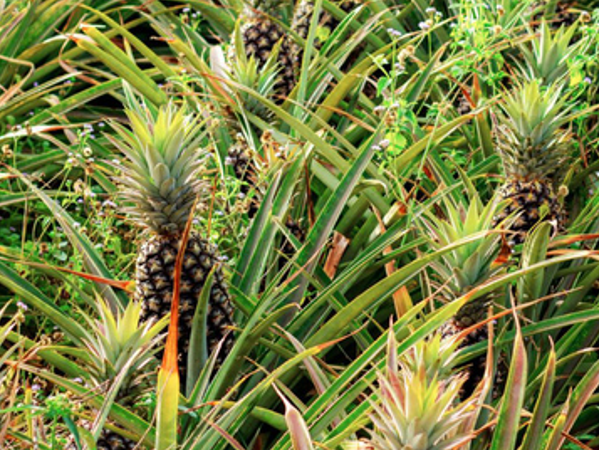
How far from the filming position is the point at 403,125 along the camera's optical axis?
2.88 metres

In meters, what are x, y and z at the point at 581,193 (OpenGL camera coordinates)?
(0.72, 0.08, -3.07)

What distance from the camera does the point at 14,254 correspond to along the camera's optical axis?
2823 mm

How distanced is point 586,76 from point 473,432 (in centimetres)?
138

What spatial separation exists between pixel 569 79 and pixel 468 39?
0.27 metres

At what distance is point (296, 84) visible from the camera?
3.34 m

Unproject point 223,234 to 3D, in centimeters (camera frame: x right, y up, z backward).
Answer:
(-18, -2, -283)

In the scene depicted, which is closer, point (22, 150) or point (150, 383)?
point (150, 383)

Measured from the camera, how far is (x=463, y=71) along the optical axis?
2940 mm

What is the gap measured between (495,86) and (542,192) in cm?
49

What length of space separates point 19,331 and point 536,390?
1.14 meters

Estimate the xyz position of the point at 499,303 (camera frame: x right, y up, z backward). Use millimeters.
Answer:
(418, -163, -2522)

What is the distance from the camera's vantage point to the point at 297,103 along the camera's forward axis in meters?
2.97

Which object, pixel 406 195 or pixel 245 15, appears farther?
pixel 245 15

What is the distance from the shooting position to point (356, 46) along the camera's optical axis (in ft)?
11.1

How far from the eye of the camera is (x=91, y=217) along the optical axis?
2.96 meters

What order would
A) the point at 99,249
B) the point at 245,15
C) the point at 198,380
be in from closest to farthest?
the point at 198,380, the point at 99,249, the point at 245,15

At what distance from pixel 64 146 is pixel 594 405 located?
1.41 metres

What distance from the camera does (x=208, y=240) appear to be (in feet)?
8.50

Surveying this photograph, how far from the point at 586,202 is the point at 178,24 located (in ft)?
4.84

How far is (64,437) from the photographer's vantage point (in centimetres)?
234

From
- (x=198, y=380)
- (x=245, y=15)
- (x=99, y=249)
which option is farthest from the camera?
(x=245, y=15)
